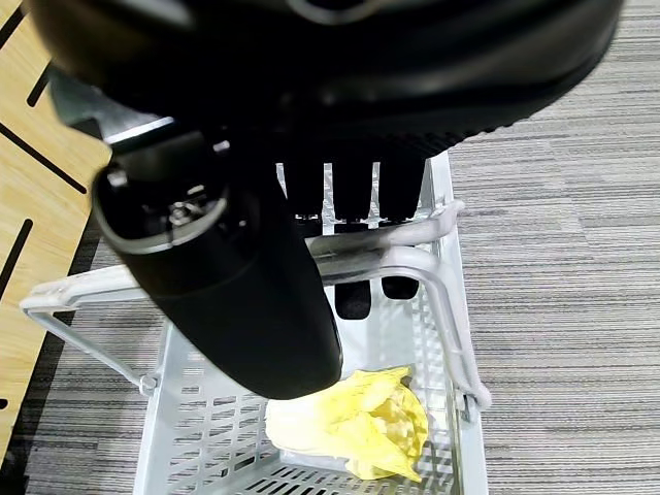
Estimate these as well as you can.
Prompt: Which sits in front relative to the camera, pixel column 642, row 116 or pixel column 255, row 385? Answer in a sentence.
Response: Comparing pixel column 642, row 116 with pixel column 255, row 385, the nearer to the camera is pixel column 255, row 385.

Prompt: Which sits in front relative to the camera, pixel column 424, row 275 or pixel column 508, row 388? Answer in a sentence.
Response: Comparing pixel column 424, row 275 with pixel column 508, row 388, the nearer to the camera is pixel column 424, row 275.

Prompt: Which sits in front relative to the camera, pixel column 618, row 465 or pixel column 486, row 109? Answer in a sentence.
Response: Comparing pixel column 618, row 465 with pixel column 486, row 109, the nearer to the camera is pixel column 486, row 109.

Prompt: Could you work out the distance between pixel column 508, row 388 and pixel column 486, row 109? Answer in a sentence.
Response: Going straight from pixel column 508, row 388 to pixel column 486, row 109 covers 61.7 cm.

